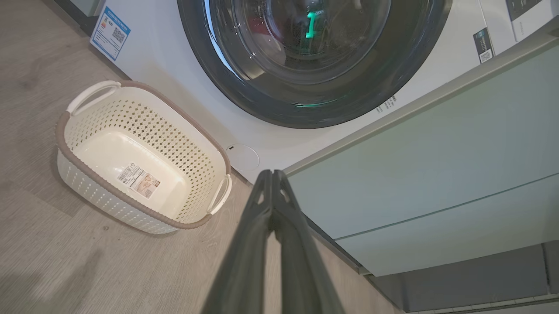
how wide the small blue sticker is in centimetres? 7.5
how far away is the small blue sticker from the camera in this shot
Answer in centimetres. 48.8
